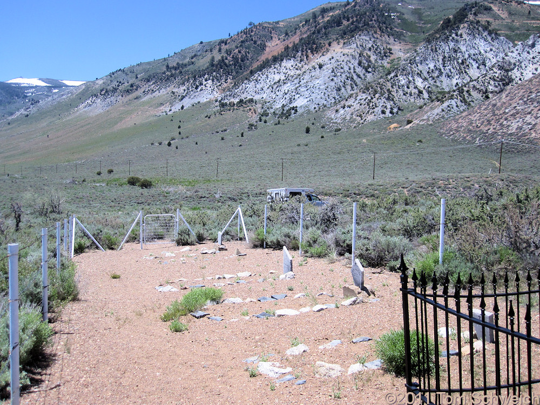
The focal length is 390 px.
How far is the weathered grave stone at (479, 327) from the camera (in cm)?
450.6
